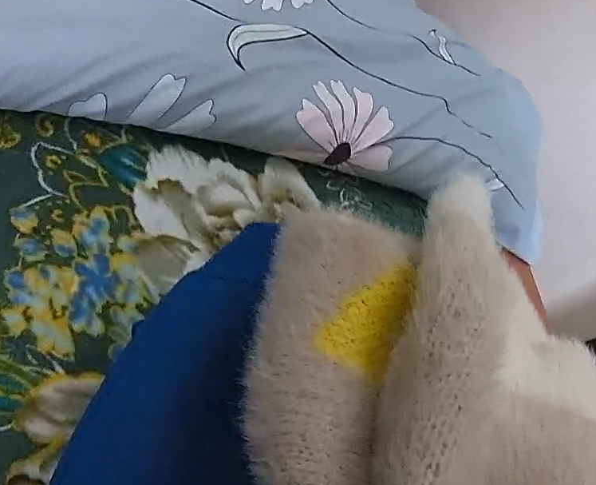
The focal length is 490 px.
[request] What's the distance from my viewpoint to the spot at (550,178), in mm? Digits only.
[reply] 1906
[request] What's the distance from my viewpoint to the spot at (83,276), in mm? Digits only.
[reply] 289
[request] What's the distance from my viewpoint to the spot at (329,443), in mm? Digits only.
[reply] 98
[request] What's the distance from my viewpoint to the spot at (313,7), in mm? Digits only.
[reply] 501
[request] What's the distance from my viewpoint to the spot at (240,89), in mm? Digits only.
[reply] 389
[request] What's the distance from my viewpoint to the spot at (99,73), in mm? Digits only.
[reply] 319
